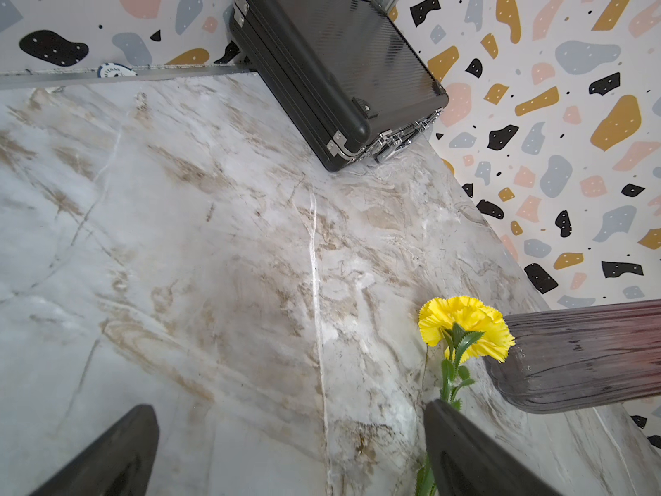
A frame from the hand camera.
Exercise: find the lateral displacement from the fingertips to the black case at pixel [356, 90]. Roughly 0.068 m right.
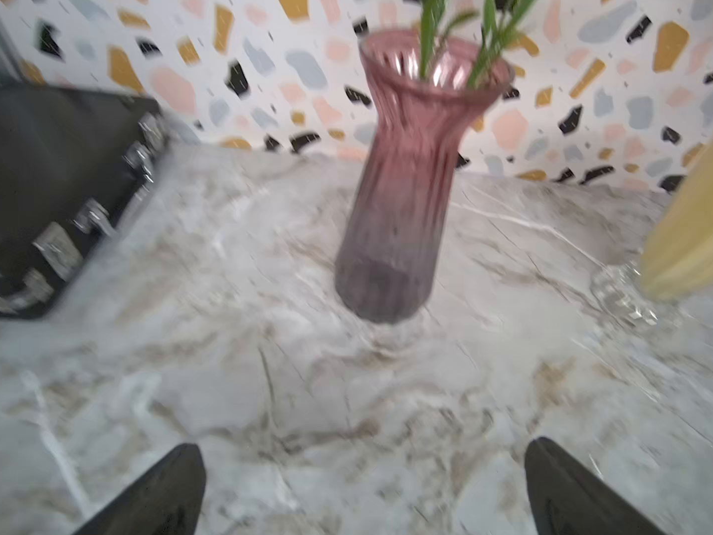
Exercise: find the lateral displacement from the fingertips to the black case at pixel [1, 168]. Roughly 0.341 m left.
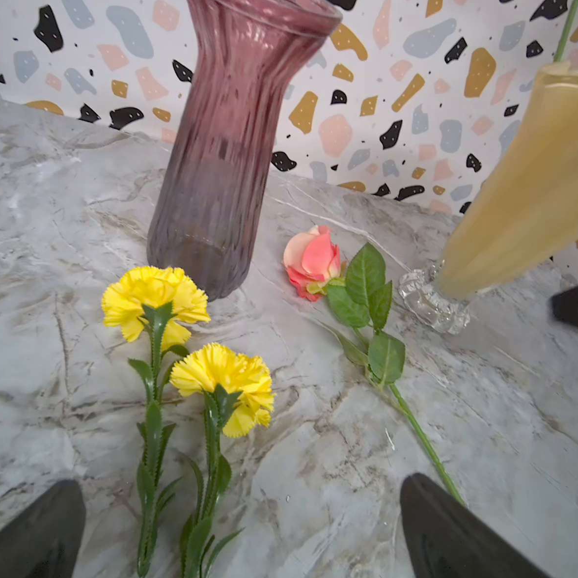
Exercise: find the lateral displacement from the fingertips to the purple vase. Roughly 0.009 m right.
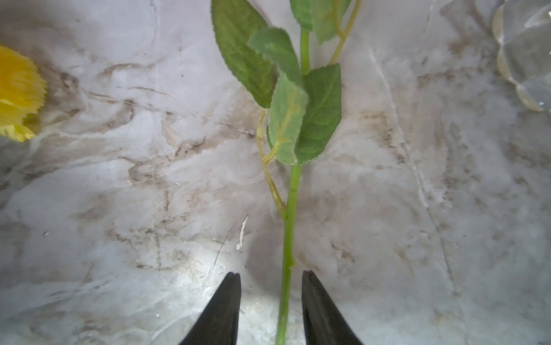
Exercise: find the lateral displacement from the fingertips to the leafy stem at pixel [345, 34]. Roughly 0.039 m right.
